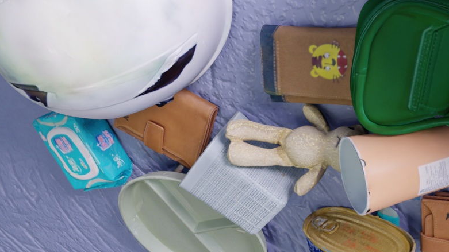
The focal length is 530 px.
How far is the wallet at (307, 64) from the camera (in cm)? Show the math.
Edges: (261, 63), (352, 63)
True size ≈ 9.5 cm
Size in pixels = 352 - 261 = 91 px
Distance from the camera = focal length · true size / size in pixels = 530 · 9.5 / 91 = 55.3 cm
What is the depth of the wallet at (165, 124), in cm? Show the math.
Edges: (115, 119), (196, 161)
True size ≈ 11.8 cm
Size in pixels = √((196 - 115)² + (161 - 119)²) = 91 px
Distance from the camera = focal length · true size / size in pixels = 530 · 11.8 / 91 = 68.7 cm
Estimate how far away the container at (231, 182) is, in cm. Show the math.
Edges: (203, 152), (284, 207)
True size ≈ 11.8 cm
Size in pixels = √((284 - 203)² + (207 - 152)²) = 98 px
Distance from the camera = focal length · true size / size in pixels = 530 · 11.8 / 98 = 63.8 cm
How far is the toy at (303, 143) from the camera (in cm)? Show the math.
Edges: (230, 120), (339, 171)
True size ≈ 13.0 cm
Size in pixels = √((339 - 230)² + (171 - 120)²) = 120 px
Distance from the camera = focal length · true size / size in pixels = 530 · 13.0 / 120 = 57.4 cm
